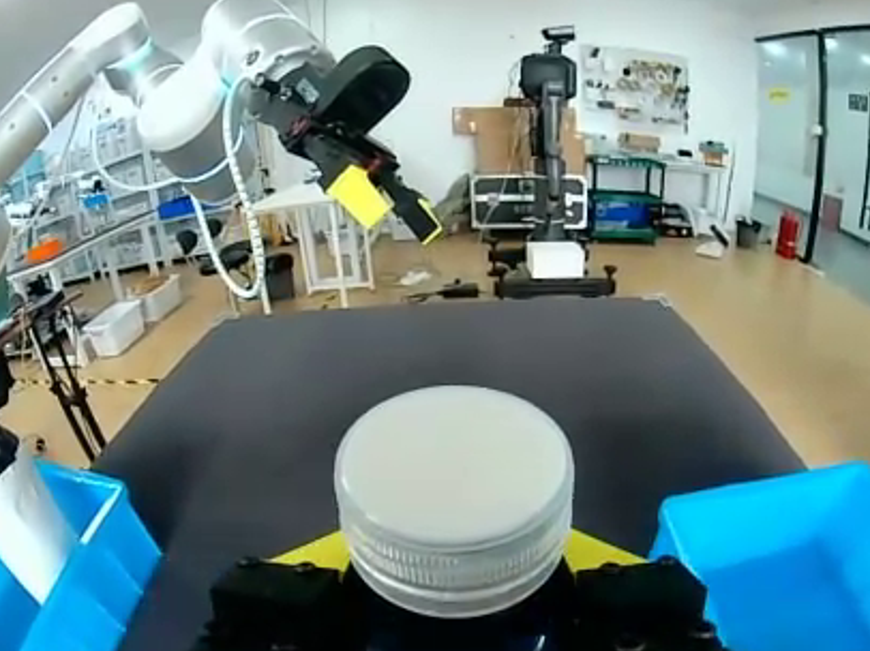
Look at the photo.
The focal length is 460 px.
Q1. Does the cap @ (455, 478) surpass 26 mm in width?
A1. Yes.

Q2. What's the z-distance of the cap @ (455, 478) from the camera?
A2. It's about 73 mm away.

